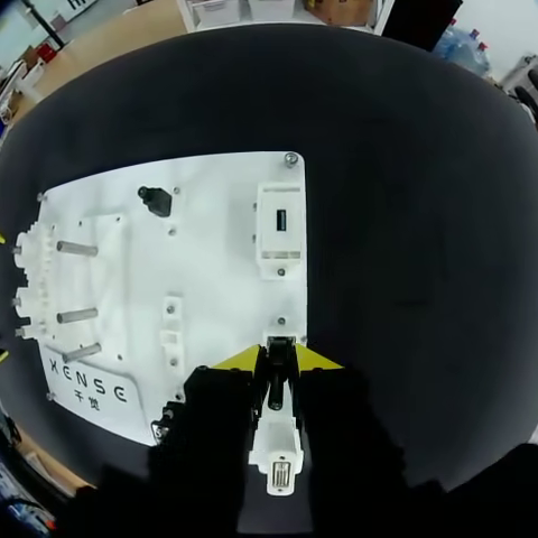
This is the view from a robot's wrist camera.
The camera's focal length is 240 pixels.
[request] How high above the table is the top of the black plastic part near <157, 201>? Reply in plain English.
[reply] The top of the black plastic part near <157, 201> is 1.9in above the table.
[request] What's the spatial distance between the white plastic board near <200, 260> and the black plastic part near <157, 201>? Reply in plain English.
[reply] In the real scene, the white plastic board near <200, 260> and the black plastic part near <157, 201> are separated by 1.9in, point to point.
